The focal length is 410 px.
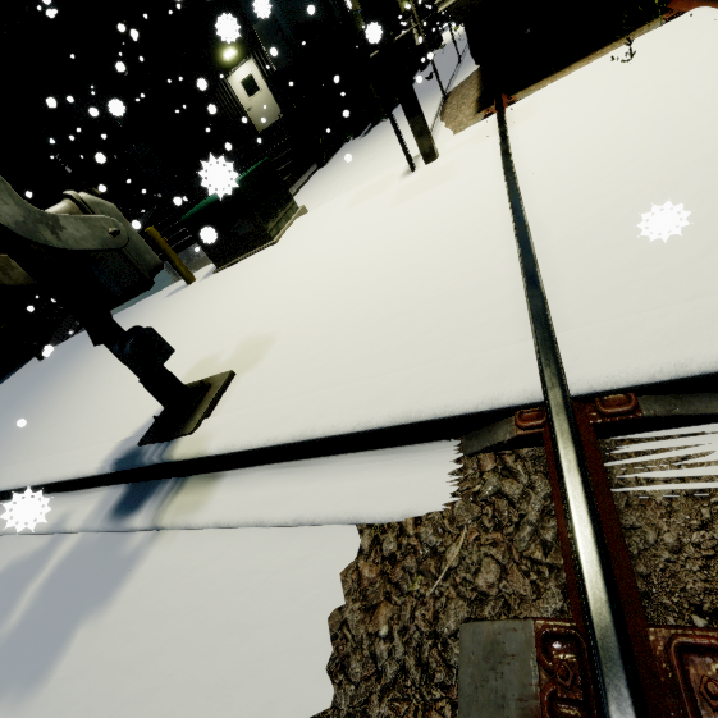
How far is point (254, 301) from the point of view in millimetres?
4774

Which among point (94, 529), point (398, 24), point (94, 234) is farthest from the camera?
point (398, 24)

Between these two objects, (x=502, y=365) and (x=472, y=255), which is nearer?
(x=502, y=365)

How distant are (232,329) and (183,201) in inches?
488

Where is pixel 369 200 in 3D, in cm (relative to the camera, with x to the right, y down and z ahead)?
(12, -212, 559)

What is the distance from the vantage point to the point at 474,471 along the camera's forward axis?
1811 mm

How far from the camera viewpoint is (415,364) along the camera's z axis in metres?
2.32

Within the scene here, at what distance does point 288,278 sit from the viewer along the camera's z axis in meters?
4.76

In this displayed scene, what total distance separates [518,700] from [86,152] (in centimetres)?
2221

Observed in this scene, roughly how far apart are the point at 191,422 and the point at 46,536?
2011 millimetres

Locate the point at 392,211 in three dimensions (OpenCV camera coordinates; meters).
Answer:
(0.36, -1.65, 4.69)

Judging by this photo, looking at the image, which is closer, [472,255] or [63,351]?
[472,255]

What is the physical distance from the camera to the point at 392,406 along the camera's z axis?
2078 millimetres

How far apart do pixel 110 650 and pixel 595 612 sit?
96.5 inches

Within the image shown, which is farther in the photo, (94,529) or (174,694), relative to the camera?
(94,529)

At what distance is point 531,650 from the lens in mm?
1176

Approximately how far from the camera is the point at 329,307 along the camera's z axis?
3514mm

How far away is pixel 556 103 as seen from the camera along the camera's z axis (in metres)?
4.65

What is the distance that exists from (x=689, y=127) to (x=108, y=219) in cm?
386

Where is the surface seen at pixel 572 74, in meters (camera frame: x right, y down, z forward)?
(2.54, -3.39, 5.16)

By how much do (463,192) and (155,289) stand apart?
8.52 metres

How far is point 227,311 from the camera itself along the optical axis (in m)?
5.03

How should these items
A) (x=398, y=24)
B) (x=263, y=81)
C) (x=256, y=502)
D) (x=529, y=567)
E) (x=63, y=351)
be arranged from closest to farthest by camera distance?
(x=529, y=567) < (x=256, y=502) < (x=63, y=351) < (x=263, y=81) < (x=398, y=24)
